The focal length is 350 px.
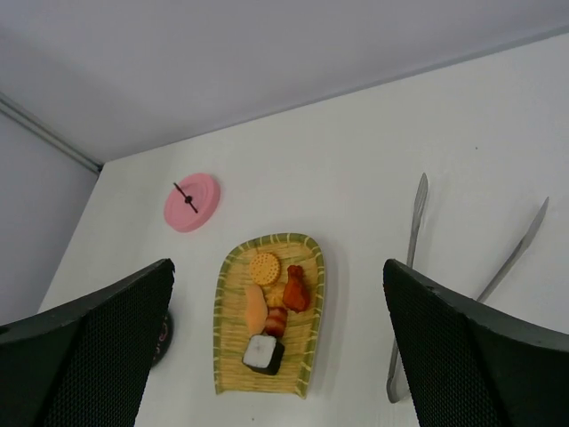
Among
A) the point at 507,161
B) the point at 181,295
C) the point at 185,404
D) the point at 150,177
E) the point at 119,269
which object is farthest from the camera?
the point at 150,177

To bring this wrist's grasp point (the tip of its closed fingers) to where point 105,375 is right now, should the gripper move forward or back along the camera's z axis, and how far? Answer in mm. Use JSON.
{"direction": "back", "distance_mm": 57}

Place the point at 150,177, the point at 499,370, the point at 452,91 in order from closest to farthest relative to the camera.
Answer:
the point at 499,370, the point at 452,91, the point at 150,177

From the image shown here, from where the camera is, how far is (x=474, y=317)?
0.284ft

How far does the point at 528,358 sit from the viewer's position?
2.45 inches

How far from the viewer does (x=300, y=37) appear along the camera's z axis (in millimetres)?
572

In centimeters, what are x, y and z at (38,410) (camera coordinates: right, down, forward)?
(-4.8, 3.8, 6.8)

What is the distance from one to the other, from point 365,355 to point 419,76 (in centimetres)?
44.6

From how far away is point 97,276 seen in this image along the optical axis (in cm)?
71.8

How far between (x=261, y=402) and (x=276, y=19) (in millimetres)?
559

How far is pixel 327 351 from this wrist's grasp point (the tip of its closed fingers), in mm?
319

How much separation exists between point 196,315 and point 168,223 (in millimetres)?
201

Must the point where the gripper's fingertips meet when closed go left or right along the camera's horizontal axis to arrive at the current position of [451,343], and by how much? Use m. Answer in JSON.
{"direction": "right", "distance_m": 0.047}

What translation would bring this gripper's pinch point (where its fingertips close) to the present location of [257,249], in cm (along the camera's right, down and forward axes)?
(-3.7, 2.9, 37.3)

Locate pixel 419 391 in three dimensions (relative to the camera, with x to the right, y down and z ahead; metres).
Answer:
(0.043, 0.056, 0.110)

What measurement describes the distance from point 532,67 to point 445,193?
0.756ft

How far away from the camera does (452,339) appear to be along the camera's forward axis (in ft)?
0.29

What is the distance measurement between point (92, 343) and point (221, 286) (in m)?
0.43

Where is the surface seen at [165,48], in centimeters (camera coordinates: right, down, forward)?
(-21.4, -30.3, 62.2)

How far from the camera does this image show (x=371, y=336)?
1.353ft

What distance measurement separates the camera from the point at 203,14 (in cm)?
55.6

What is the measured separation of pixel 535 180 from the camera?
0.41 meters

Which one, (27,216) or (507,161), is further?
(27,216)

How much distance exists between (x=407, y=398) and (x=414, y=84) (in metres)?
0.47

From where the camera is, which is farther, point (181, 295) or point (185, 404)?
point (181, 295)

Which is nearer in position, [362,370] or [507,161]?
[362,370]

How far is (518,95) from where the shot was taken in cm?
47.4
